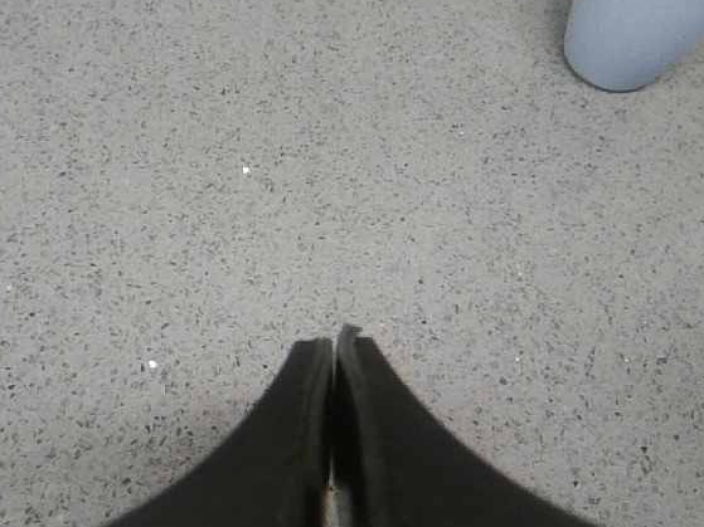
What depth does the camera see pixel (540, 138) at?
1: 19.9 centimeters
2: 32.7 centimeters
2: 32.7 centimeters
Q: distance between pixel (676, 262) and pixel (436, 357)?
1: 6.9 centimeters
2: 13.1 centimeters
2: 13.1 centimeters
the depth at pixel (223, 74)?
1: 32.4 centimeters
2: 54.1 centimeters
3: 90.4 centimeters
1: 32.4 centimeters
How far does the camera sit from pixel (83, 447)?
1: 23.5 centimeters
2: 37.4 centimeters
1: 23.5 centimeters
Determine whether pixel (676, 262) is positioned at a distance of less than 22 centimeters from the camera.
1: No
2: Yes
1: No
